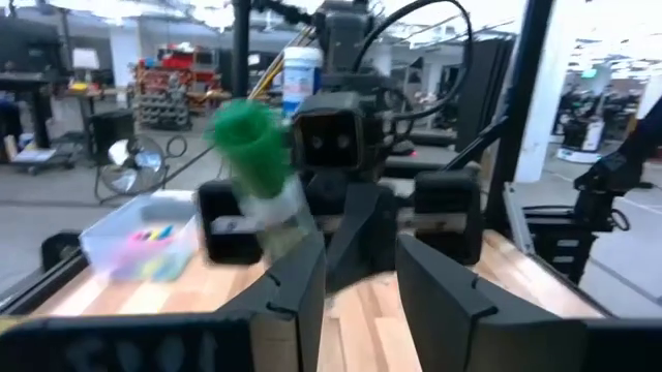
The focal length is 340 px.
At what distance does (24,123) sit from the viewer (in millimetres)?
3394

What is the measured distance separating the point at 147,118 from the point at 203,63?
107.7cm

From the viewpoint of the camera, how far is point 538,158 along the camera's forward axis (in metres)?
3.790

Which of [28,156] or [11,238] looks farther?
[28,156]

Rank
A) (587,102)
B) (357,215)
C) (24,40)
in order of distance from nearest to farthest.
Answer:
(357,215) < (24,40) < (587,102)

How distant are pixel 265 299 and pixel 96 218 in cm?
293.5

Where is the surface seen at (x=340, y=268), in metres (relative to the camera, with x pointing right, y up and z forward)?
(0.003, -0.038, 0.161)

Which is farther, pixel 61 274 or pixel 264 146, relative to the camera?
pixel 61 274

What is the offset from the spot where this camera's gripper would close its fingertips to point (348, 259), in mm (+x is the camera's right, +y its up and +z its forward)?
(-3, -17, 60)

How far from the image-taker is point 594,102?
14.874ft

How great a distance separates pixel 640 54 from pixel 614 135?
1.043 metres

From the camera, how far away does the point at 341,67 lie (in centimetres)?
41.2

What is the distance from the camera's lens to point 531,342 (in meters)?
0.045

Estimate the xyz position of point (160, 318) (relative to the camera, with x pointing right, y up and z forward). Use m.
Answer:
(-0.019, -0.014, 0.036)

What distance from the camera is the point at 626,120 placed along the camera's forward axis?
4.457 m

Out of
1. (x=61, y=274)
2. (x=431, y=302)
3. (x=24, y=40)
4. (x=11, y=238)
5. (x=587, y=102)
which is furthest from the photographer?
(x=587, y=102)

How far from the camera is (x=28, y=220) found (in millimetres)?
2329

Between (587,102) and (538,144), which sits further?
(587,102)

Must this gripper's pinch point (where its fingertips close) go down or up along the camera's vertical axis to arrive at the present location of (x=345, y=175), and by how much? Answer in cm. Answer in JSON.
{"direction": "up", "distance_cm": 2.9}

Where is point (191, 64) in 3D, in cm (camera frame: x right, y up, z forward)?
(-196.1, 172.0, 459.4)

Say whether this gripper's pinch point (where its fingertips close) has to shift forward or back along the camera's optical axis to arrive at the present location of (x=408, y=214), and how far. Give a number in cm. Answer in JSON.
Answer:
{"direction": "forward", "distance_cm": 10.9}

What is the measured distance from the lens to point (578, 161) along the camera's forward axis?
4.762m

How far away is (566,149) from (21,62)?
654.8 cm

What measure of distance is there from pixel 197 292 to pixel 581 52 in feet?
18.502

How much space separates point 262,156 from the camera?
99mm

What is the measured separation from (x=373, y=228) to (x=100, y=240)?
40.5 centimetres

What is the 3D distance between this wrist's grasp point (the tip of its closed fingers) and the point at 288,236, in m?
0.030
